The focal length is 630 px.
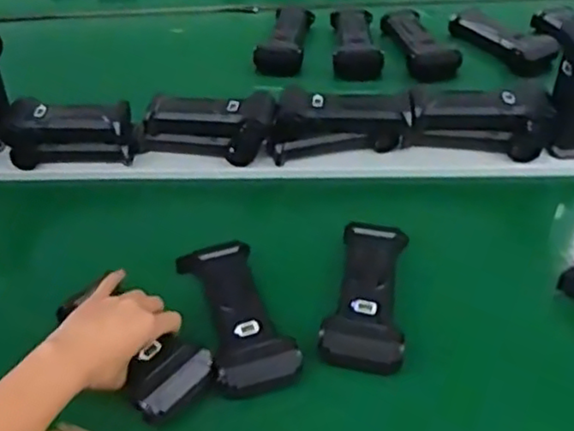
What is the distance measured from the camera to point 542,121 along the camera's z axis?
29.02 inches

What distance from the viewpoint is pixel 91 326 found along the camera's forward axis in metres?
0.518

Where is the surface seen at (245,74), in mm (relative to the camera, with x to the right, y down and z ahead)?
(-77, -259, 1132)

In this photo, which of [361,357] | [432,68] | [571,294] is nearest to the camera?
[361,357]

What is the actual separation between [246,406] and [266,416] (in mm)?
19

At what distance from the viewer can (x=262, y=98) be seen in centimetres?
78.1

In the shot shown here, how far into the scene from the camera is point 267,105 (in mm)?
777

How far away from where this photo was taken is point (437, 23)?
3.825 ft

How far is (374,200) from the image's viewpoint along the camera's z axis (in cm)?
81.7

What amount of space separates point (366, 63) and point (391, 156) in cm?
20.0

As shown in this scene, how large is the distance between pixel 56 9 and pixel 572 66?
1007 millimetres

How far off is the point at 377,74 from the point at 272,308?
0.370m

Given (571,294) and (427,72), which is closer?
(571,294)

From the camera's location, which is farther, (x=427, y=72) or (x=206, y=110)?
(x=427, y=72)

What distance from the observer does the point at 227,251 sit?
0.654 metres

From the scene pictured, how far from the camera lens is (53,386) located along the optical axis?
459 millimetres

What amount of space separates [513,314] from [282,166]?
0.294 meters

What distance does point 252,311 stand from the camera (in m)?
0.607

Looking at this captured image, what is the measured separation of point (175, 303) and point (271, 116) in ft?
1.063

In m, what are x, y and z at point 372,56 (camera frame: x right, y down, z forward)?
(0.123, -0.236, 0.928)

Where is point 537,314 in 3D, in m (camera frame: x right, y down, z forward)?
(0.235, 0.090, 0.662)

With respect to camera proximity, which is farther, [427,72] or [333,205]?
[427,72]

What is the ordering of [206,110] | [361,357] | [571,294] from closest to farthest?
[361,357]
[571,294]
[206,110]
